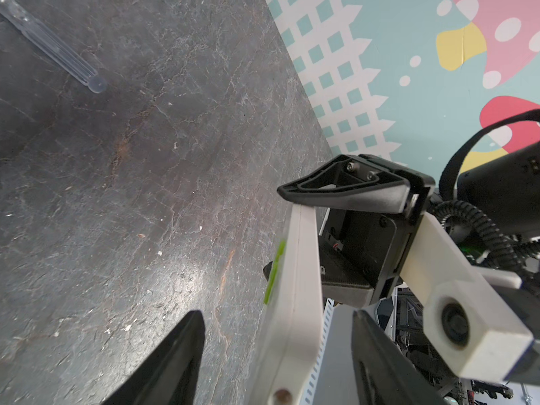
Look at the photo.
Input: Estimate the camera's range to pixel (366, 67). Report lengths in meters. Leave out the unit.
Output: 0.493
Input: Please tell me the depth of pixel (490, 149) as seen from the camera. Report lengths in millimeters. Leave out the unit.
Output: 488
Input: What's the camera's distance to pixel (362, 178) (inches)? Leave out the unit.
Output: 6.3
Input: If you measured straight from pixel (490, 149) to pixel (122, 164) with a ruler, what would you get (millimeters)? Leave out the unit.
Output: 693
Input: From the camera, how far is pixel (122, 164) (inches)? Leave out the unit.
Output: 8.7
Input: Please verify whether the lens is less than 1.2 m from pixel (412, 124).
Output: yes
